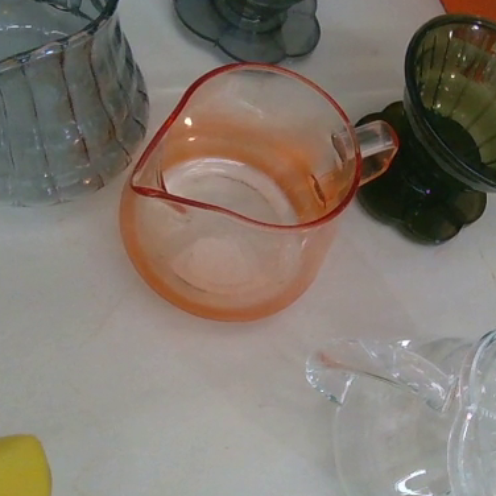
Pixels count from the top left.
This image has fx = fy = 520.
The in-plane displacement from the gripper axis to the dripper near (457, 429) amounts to 52 mm to the right and 53 mm down.
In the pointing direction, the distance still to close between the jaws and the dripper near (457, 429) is 65 mm.
